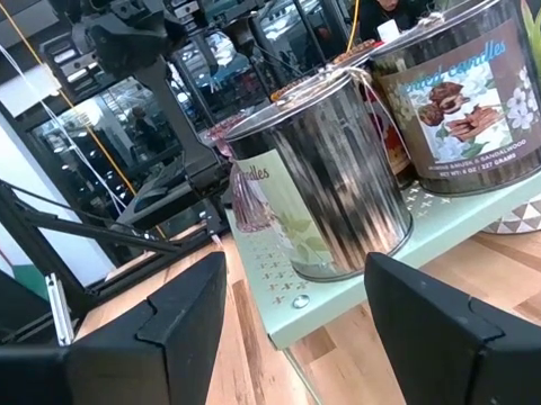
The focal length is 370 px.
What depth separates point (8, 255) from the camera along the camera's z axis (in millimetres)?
3523

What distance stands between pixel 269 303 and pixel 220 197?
0.57m

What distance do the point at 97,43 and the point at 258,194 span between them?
0.905ft

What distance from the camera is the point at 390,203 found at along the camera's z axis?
192 mm

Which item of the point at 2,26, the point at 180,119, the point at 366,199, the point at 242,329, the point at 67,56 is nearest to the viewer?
the point at 366,199

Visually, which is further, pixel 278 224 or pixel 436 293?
pixel 278 224

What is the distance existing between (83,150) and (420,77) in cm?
399.7

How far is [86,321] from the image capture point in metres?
0.73

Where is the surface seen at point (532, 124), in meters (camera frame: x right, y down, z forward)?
(0.135, -0.040, 0.189)

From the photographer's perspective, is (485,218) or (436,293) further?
(485,218)

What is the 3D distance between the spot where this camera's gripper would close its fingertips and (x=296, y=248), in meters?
0.09

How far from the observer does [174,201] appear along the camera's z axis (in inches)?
45.18

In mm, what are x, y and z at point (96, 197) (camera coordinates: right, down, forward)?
(-1819, -52, 3765)

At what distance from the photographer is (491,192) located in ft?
0.66

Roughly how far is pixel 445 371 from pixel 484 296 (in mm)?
302

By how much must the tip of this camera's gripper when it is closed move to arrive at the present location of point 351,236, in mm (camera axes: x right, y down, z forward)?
(32, -1, 77)

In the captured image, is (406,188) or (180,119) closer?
(406,188)

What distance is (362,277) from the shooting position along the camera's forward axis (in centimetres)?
19.0

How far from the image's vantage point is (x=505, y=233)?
1.249ft

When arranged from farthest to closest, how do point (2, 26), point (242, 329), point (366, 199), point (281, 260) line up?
point (2, 26) → point (242, 329) → point (281, 260) → point (366, 199)

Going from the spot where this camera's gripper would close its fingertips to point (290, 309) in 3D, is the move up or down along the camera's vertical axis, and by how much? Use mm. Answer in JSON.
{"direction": "down", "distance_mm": 38}

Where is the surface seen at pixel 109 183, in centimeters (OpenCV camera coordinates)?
(-167.9, -19.3, 377.3)

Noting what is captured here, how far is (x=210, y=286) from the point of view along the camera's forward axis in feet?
0.27

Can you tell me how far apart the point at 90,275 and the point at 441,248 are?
428.7 cm

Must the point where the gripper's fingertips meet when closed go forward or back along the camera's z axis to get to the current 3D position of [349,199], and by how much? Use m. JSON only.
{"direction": "forward", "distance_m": 0.071}

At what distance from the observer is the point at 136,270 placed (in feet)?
2.68

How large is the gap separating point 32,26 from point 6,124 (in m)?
0.95
